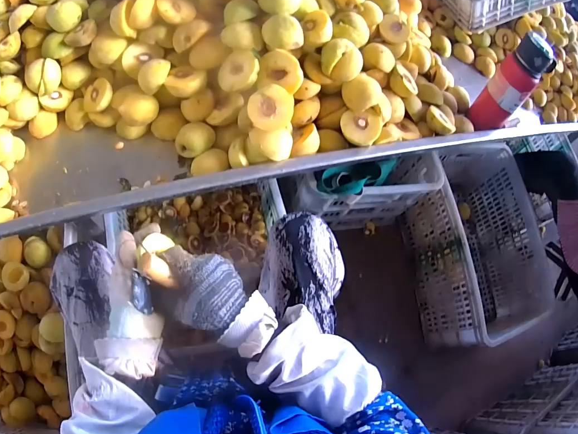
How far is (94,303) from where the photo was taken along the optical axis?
1.363 ft

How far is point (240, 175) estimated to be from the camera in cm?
48.0

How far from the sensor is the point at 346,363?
351 millimetres

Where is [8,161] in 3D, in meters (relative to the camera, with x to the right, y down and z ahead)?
(-0.482, -0.102, 0.441)

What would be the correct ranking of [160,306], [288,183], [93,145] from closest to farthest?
[160,306]
[93,145]
[288,183]

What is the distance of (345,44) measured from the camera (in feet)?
1.500

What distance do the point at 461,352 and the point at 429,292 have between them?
0.230m

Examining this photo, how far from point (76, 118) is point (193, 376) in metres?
0.484

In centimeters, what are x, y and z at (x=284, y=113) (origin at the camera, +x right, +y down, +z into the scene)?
(-0.3, -14.4, 46.3)

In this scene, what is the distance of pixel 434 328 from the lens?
862 mm

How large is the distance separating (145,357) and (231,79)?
1.271 ft

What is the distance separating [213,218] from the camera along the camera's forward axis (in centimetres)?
74.2

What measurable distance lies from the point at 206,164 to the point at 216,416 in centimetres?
35.5

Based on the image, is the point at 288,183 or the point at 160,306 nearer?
the point at 160,306

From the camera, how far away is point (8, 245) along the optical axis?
0.514 m

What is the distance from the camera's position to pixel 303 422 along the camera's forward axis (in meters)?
0.290

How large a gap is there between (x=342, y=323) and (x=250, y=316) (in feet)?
1.967

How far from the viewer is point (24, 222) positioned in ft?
1.248

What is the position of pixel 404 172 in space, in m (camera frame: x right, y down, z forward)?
(0.326, -0.122, 0.914)

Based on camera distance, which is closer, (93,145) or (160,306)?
(160,306)

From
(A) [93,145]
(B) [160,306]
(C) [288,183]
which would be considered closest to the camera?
(B) [160,306]

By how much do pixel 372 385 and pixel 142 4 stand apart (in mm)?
595
